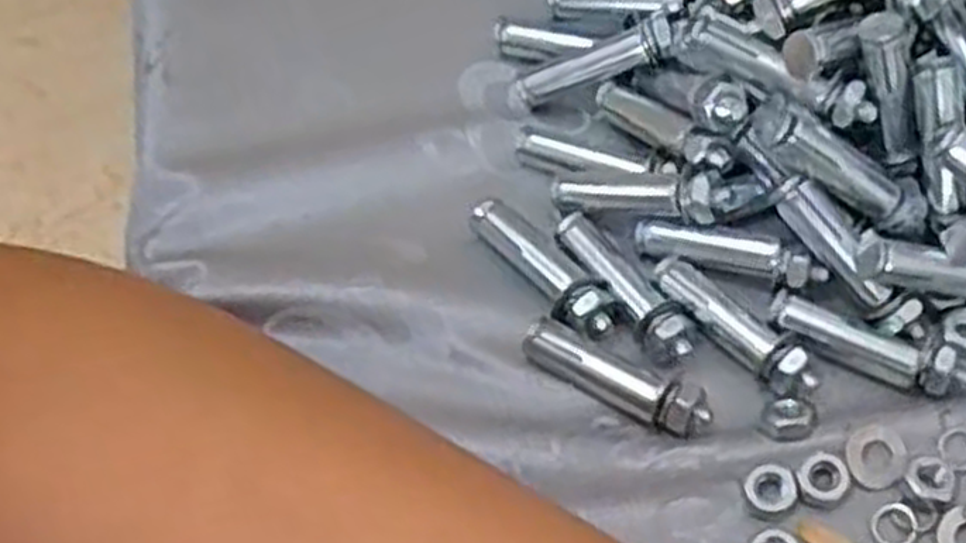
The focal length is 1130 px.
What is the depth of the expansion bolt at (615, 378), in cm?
30.2
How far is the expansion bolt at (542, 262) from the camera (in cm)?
31.9
